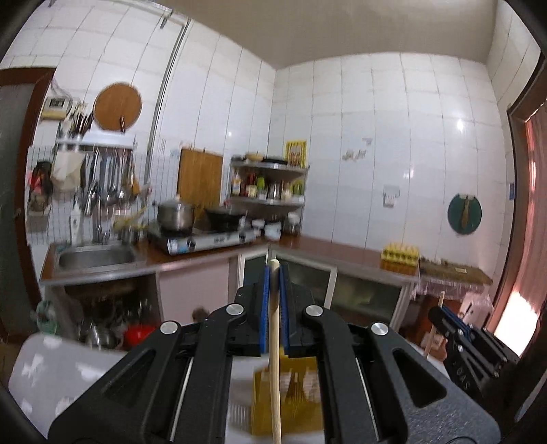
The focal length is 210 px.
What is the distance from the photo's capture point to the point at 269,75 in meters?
2.159

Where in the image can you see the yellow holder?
[291, 403]

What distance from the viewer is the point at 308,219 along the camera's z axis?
207.7 cm

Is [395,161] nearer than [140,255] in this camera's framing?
No

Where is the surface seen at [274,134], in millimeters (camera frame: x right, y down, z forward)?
(11, -948, 2286)

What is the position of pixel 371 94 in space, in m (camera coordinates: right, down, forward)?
(0.935, -1.180, 1.606)

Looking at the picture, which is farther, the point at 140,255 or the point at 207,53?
the point at 207,53

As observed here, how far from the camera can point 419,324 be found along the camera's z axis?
3.780 ft

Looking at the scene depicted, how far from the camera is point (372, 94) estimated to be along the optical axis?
159.9cm

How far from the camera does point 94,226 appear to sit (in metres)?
0.986

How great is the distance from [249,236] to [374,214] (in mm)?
1071

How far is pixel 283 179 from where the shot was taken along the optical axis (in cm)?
210.9

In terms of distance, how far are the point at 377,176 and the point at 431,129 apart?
0.690m

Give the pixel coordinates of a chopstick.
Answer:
[275,359]

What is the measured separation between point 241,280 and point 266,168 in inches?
41.31

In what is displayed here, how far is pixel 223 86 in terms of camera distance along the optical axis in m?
1.695

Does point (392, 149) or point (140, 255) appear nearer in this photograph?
point (140, 255)

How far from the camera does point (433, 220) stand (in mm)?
1371

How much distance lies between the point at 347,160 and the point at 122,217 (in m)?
1.893

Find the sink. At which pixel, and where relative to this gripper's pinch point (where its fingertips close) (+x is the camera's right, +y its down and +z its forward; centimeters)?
[96,258], offset (-91.6, 17.5, 66.2)
